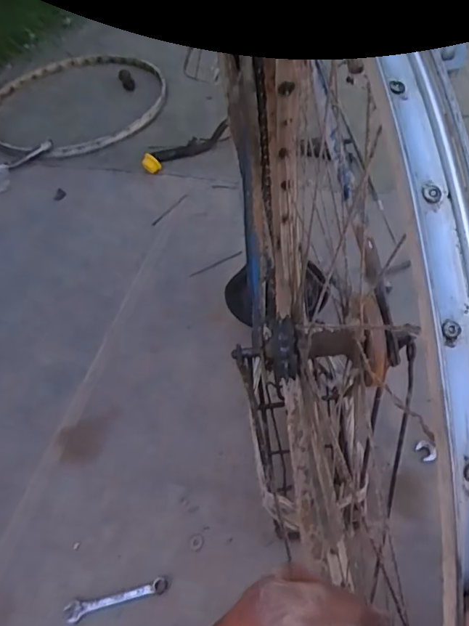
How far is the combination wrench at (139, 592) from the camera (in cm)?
72.8
